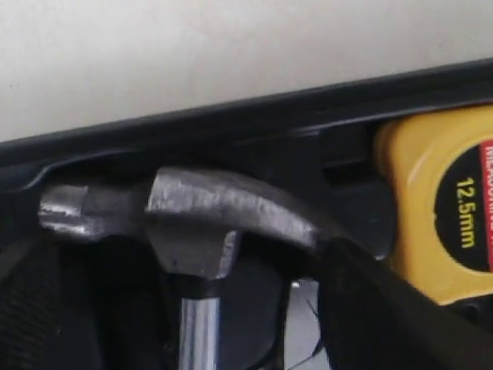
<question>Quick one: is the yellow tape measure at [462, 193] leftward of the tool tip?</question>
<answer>no</answer>
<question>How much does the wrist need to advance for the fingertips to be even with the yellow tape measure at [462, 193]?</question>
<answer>3.8 cm</answer>
